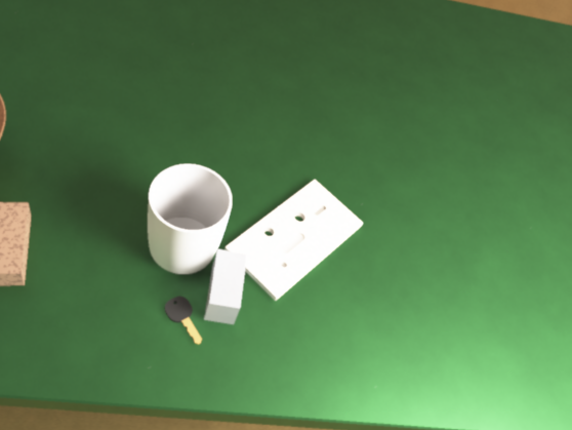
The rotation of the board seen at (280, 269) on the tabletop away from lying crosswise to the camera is 47°.
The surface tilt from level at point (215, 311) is 90°.
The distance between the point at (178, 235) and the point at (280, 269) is 14.2 centimeters.
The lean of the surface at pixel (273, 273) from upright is 90°.
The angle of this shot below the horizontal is 54°.
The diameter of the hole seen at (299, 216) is 1.4 centimeters.
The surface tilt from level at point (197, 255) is 88°.
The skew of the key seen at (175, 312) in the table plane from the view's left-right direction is 56°.
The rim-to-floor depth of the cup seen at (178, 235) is 9.1 centimeters.
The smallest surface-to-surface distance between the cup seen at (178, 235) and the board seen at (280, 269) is 1.0 centimeters.
